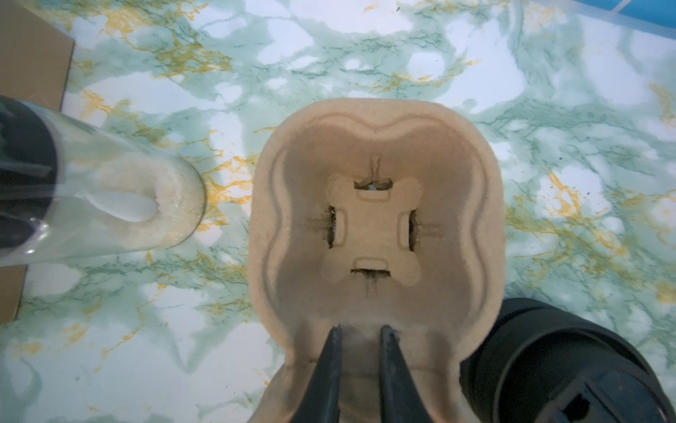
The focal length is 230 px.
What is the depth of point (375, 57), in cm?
18.1
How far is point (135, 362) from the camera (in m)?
0.166
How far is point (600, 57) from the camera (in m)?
0.178
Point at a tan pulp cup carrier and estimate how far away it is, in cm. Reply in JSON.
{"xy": [376, 241], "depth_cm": 13.5}
